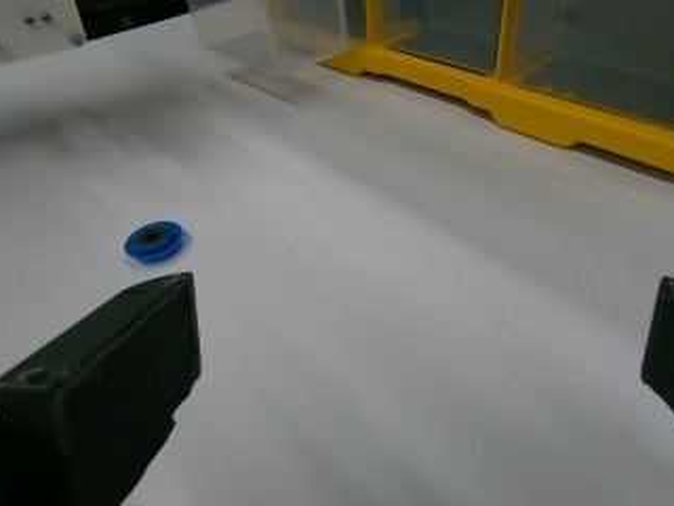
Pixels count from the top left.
Before the grasp: does the blue disc fit within a 1cm grip aperture?
no
From the camera, how far is the blue disc? (Unit: cm) Number only.
23.4
